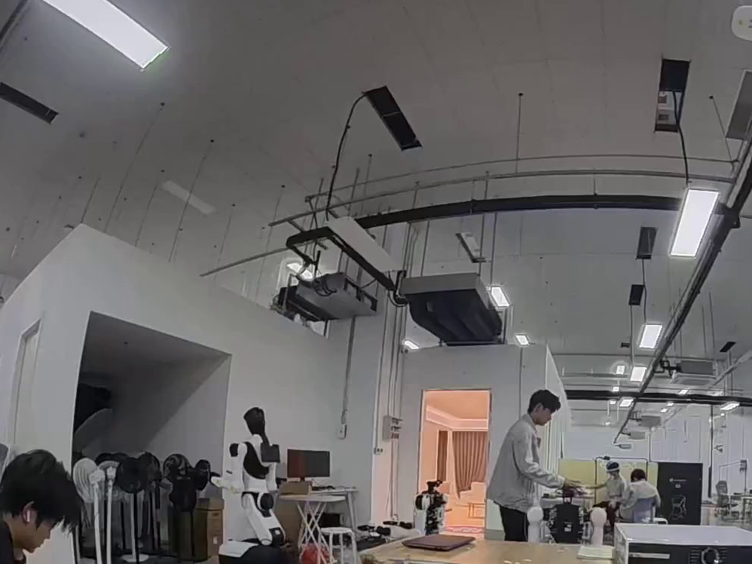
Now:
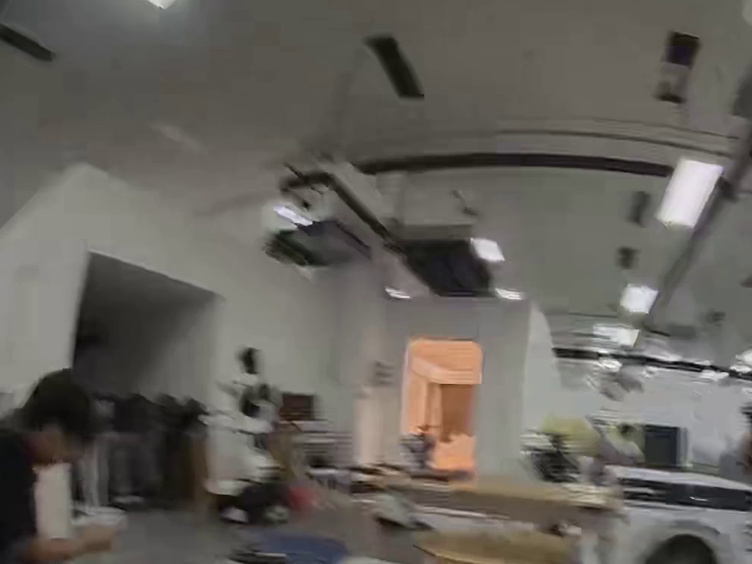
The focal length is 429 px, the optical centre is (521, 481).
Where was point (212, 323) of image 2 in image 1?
[220, 382]
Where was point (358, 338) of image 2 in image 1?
[369, 392]
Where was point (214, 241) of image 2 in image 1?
[218, 299]
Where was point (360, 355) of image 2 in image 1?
[371, 409]
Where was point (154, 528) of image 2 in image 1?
out of view
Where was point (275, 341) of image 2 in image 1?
[285, 398]
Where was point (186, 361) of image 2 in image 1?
[196, 419]
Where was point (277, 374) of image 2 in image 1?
[286, 432]
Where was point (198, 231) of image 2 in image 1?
[202, 289]
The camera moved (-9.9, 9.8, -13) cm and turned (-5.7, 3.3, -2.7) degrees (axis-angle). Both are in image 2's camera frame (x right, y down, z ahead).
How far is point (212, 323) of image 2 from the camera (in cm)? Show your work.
Match in image 1: (220, 382)
Lens distortion: too large to triangulate
Depth ~ 401.9 cm
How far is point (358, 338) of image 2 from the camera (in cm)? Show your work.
Match in image 1: (369, 392)
Lens distortion: too large to triangulate
Depth ~ 591.8 cm
